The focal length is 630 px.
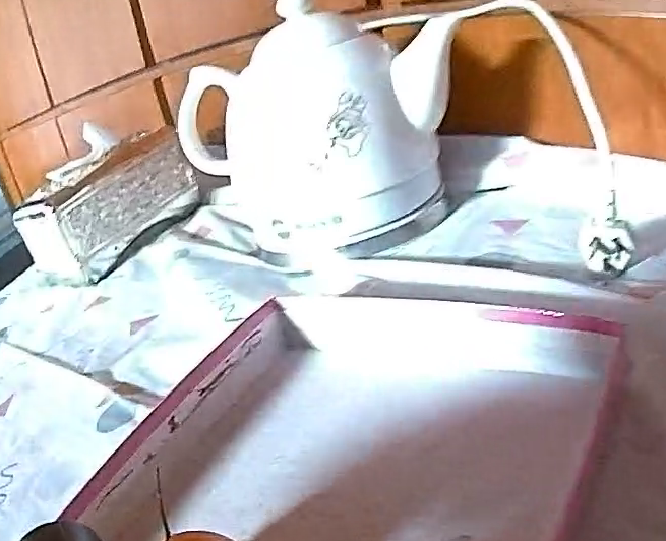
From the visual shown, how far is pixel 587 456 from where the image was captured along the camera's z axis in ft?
0.597

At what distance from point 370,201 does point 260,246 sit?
0.104m

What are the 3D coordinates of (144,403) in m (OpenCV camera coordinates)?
(-0.111, 0.070, 0.351)

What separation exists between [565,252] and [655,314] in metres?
0.105

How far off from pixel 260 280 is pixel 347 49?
171mm

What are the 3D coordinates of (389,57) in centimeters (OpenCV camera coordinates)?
(3.2, -15.1, 42.3)

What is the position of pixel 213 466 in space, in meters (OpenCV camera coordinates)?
(-0.057, 0.086, 0.274)

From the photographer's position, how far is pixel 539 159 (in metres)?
0.452

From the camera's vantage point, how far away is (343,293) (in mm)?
379

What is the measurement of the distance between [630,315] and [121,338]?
34.7 centimetres

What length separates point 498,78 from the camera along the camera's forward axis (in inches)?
19.32

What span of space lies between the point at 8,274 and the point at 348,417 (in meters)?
0.673

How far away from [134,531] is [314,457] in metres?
0.088

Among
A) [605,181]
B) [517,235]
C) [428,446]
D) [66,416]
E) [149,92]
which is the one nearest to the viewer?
[428,446]

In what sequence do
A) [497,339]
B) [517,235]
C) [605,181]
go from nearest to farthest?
[497,339] → [605,181] → [517,235]

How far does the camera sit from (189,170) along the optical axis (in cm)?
67.2

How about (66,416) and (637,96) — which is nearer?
(66,416)

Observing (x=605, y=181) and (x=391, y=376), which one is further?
(x=605, y=181)

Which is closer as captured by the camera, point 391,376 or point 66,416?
point 391,376

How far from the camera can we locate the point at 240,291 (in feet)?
1.373

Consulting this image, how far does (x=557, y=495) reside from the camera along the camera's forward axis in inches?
7.96

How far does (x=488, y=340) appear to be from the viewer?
0.278m

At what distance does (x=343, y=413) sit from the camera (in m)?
0.281
